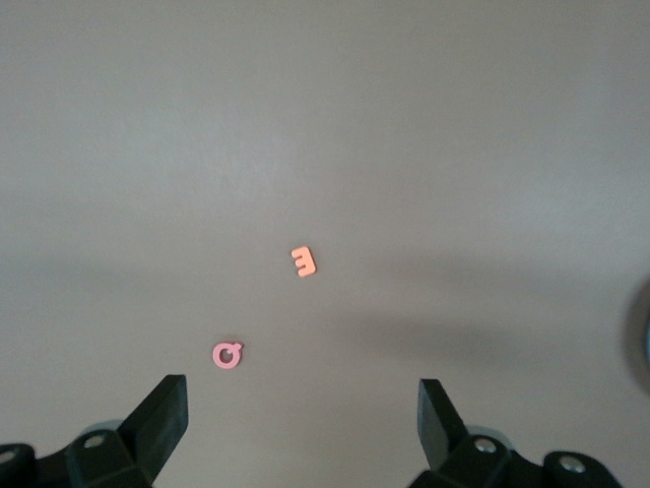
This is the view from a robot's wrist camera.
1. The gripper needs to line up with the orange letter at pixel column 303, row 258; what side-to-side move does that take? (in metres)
0.019 left
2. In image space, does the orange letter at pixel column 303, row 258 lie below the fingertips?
no
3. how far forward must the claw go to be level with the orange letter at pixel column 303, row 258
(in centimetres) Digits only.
29.5
